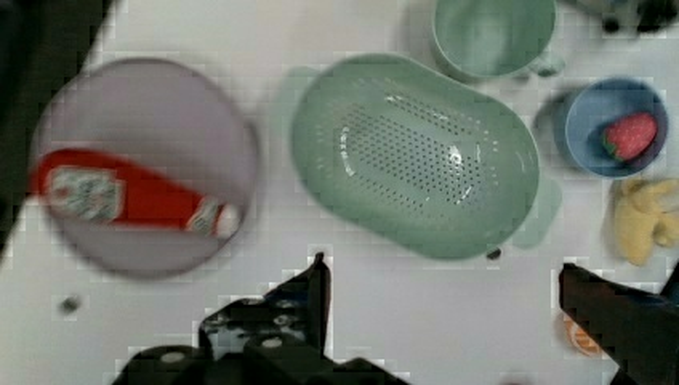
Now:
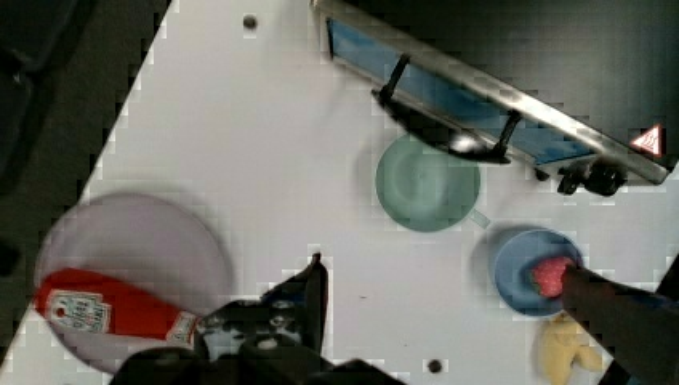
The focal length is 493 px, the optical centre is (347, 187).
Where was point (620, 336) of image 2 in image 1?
on the gripper
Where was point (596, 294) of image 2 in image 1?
on the gripper
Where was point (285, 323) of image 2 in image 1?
on the gripper
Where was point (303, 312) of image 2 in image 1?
on the gripper
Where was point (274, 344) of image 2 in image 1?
on the gripper
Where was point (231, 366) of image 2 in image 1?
on the gripper
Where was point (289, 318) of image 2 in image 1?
on the gripper
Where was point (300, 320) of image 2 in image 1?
on the gripper
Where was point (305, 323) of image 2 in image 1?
on the gripper
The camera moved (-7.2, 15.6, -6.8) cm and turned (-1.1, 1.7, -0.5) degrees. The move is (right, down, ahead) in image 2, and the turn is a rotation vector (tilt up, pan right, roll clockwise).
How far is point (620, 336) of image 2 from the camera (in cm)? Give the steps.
Match in image 1: it moves with the camera, so can't triangulate
Depth: about 13.8 cm
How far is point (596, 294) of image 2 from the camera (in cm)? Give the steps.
Match in image 1: it moves with the camera, so can't triangulate
Depth: about 15.0 cm
